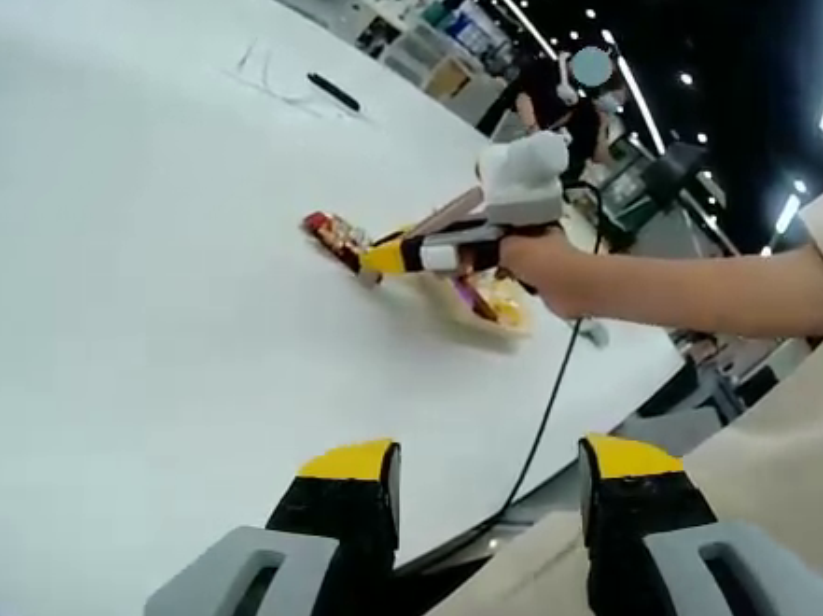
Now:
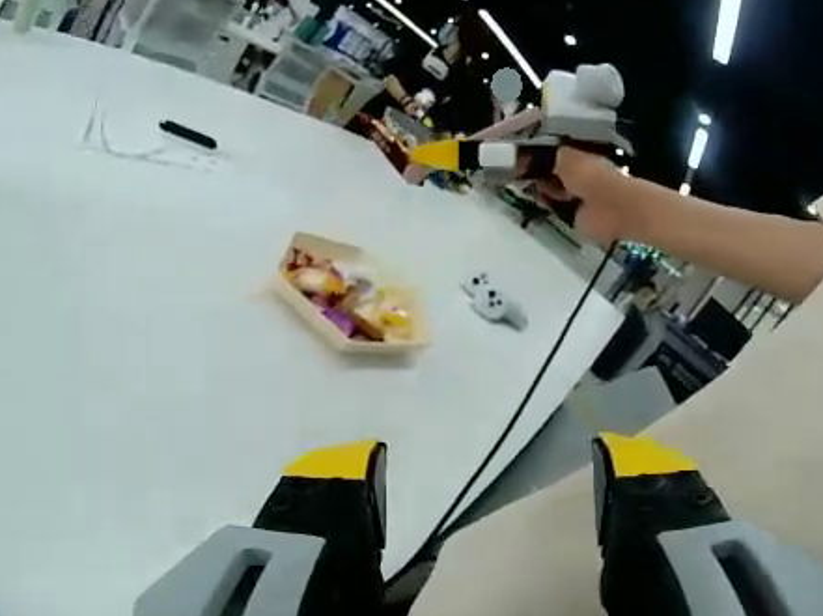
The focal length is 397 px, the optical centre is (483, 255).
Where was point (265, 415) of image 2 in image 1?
[394, 362]
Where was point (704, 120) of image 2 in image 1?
[799, 187]
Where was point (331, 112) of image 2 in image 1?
[444, 99]
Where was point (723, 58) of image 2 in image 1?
out of view
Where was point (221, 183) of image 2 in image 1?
[357, 142]
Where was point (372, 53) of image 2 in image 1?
[489, 49]
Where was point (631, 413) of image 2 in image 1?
[685, 443]
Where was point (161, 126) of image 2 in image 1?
[309, 77]
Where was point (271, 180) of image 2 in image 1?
[405, 153]
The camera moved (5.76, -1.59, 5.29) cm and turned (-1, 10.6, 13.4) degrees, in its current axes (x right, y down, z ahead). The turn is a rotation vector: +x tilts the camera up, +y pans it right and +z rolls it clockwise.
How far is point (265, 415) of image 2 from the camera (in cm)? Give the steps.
Same point in image 1: (394, 362)
Lens distortion: too large to triangulate
Estimated depth ~ 25.8 cm
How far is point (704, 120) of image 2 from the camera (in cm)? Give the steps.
Same point in image 1: (799, 187)
Lens distortion: too large to triangulate
Estimated depth ~ 322.0 cm
